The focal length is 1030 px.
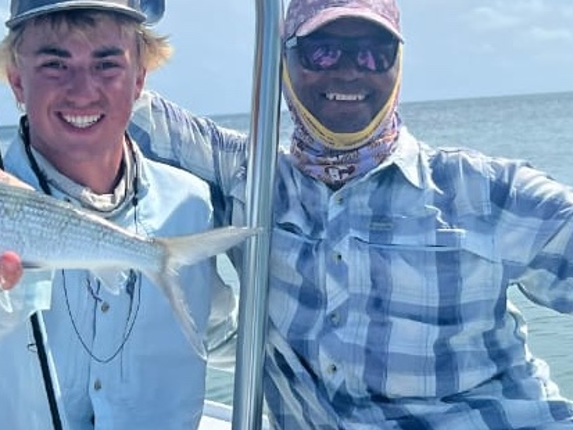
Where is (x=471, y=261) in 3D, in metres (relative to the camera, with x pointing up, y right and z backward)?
(-0.12, 0.49, -2.76)

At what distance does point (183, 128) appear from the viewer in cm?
302

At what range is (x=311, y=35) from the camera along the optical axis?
2.89 m

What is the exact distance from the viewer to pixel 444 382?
2682mm

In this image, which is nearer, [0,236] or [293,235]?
[0,236]

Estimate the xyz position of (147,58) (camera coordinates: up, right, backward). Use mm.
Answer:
(450, -400, -2947)

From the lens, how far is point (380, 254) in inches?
108

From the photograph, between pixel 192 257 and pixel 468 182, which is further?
pixel 468 182

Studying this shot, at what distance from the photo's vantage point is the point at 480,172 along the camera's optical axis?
2.83 meters

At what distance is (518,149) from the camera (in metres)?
43.3

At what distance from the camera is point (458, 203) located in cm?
280

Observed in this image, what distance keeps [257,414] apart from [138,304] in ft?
1.36

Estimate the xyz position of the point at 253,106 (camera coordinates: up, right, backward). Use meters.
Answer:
(0.28, -0.08, -2.61)

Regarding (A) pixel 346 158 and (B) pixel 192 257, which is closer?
(B) pixel 192 257

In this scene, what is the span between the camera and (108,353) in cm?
252

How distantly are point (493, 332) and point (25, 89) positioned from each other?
1.39m

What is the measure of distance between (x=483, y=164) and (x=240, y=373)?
889mm

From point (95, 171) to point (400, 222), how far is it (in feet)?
2.70

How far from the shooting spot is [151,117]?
301 cm

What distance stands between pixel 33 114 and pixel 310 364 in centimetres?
97

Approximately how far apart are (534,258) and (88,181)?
1.21 metres
